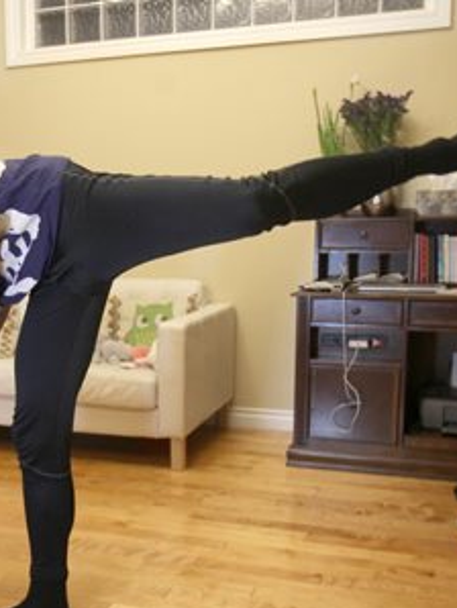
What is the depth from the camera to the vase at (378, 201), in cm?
341.6
